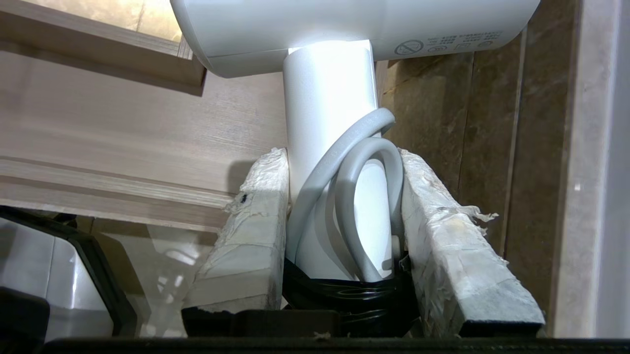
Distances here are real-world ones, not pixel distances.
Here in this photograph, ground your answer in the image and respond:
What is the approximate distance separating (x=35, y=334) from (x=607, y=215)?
730 millimetres

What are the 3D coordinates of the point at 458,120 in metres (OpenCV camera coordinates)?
(0.205, -0.086, 0.456)

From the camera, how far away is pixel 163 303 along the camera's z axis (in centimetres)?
72.2

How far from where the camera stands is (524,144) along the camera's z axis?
0.342 m

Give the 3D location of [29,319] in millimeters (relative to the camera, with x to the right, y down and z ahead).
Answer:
(-418, 204, 457)

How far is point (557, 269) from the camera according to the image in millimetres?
290

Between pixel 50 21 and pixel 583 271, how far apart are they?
2.054ft

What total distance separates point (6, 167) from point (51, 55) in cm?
20.3

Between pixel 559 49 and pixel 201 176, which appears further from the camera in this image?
pixel 201 176

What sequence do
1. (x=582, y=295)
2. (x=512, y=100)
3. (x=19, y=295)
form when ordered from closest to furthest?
(x=582, y=295), (x=512, y=100), (x=19, y=295)

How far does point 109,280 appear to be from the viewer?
1.750 feet

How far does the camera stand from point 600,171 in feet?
0.995

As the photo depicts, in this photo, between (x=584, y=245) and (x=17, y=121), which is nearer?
(x=584, y=245)

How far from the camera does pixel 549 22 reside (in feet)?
1.108

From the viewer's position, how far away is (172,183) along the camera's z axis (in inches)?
19.56

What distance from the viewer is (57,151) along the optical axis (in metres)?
0.460

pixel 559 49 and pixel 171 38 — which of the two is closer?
pixel 559 49

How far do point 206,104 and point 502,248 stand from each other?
467 millimetres

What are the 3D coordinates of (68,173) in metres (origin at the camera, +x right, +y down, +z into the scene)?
(-0.299, -0.007, 0.378)

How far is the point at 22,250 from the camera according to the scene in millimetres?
454

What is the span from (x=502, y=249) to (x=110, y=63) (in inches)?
22.77

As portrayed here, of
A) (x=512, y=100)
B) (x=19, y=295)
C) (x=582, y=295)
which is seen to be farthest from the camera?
(x=19, y=295)

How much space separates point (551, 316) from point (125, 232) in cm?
76.8
